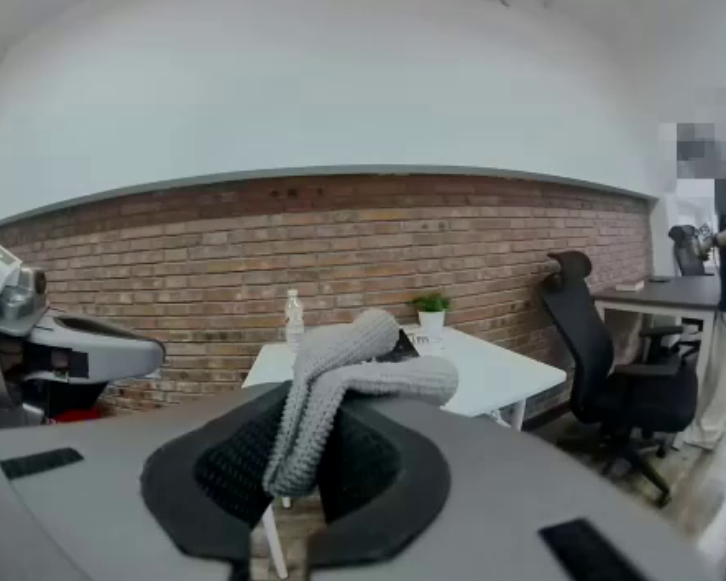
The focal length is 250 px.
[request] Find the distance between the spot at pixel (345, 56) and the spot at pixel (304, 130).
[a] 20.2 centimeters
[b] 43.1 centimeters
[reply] b
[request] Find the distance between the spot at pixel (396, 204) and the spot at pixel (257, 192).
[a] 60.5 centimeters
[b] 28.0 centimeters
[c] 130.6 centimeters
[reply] a
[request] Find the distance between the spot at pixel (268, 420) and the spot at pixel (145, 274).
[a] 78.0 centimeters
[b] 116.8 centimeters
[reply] b
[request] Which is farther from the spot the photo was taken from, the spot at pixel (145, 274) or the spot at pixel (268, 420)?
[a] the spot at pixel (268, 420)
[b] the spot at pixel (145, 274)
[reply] b
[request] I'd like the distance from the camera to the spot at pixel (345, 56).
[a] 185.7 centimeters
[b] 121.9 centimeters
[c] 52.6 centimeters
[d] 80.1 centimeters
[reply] d
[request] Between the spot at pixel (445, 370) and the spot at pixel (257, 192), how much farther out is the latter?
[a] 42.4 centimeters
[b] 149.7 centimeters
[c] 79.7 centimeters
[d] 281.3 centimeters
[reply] c
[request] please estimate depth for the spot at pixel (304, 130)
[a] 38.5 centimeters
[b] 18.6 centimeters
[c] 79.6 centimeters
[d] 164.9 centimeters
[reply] c
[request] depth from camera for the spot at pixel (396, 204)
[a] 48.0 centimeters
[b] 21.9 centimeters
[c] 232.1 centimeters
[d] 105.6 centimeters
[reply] d
